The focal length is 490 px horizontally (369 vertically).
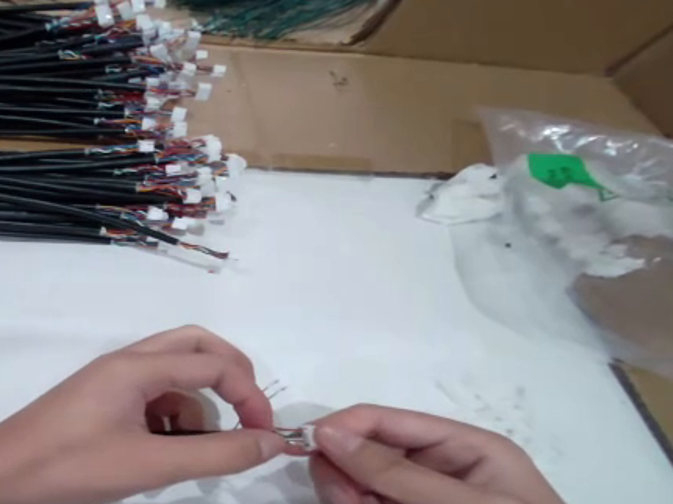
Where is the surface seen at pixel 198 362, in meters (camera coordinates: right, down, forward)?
(-0.043, 0.052, 0.178)

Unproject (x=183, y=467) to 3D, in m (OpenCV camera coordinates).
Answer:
(-0.041, 0.091, 0.150)

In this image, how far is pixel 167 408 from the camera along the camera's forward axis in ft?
0.648

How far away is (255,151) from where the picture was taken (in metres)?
0.376

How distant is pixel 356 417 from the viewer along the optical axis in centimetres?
20.8

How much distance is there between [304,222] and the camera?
355 millimetres

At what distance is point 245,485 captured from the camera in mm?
216

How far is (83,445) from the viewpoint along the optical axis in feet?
0.454

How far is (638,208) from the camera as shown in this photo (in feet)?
1.554

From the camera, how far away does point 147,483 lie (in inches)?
5.62

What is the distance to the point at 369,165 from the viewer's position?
0.410 m

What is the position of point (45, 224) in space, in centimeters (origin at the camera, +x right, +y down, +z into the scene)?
(-14.0, -2.6, 23.6)

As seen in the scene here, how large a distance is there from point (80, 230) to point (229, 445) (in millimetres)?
167
